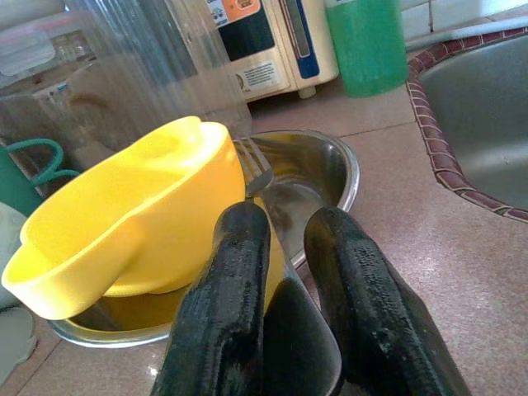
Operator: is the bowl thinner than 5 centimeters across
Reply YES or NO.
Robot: NO.
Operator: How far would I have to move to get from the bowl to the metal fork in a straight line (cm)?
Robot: 10.0 centimeters.
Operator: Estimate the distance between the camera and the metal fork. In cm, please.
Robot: 20.2 centimeters.
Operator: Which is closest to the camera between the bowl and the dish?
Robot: The bowl.
